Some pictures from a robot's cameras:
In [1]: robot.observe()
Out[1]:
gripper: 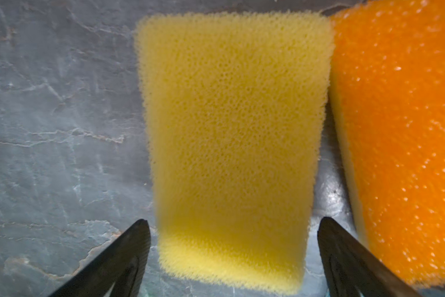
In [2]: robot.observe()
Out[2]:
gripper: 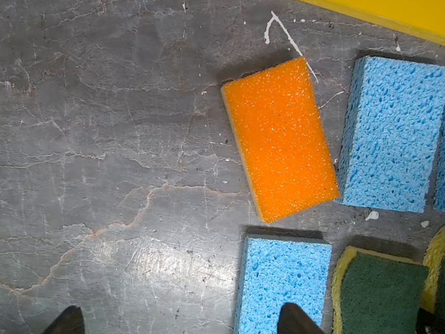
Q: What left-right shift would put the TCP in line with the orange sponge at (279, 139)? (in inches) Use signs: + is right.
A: +3.3
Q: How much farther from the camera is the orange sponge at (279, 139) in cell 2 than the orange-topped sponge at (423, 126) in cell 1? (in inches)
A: 6.1
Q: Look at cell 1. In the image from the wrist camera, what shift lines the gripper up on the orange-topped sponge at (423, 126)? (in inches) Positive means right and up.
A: +2.7, +2.2
